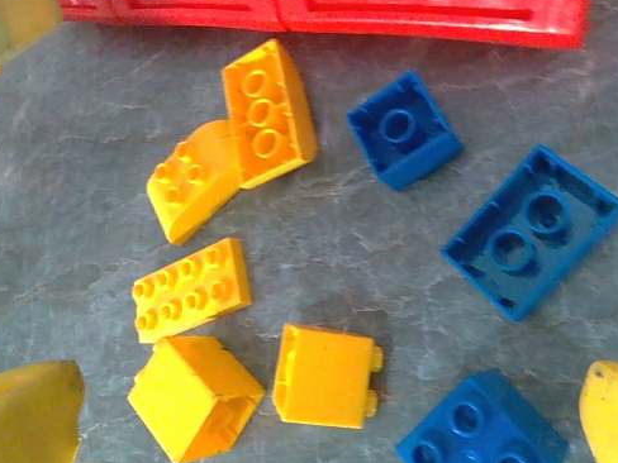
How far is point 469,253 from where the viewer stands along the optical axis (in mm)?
168

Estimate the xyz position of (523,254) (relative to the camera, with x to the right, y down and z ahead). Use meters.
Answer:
(0.070, 0.008, 0.158)

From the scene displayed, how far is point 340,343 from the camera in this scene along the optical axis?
0.591ft

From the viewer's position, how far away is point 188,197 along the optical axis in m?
0.24

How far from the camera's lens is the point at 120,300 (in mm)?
276

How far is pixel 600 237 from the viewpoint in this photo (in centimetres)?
15.0

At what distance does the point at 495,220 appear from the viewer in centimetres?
16.5

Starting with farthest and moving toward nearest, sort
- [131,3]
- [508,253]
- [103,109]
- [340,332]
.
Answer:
[103,109] → [131,3] → [340,332] → [508,253]

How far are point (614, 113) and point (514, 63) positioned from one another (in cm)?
4.2

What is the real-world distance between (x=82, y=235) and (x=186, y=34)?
0.14 meters

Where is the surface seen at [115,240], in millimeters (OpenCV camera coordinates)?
(-110, 5, 288)

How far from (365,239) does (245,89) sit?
0.296 feet

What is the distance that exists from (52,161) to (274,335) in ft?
0.72

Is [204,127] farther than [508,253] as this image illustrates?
Yes

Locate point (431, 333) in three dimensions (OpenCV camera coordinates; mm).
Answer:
(45, 38, 184)

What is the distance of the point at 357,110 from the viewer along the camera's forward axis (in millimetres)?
191

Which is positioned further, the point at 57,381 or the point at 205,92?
the point at 205,92

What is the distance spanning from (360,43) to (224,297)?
132mm

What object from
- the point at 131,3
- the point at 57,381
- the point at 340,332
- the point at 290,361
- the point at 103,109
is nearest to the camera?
the point at 57,381

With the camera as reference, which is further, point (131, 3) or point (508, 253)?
point (131, 3)

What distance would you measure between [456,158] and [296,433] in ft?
0.42

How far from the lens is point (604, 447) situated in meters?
0.09

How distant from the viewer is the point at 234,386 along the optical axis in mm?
206
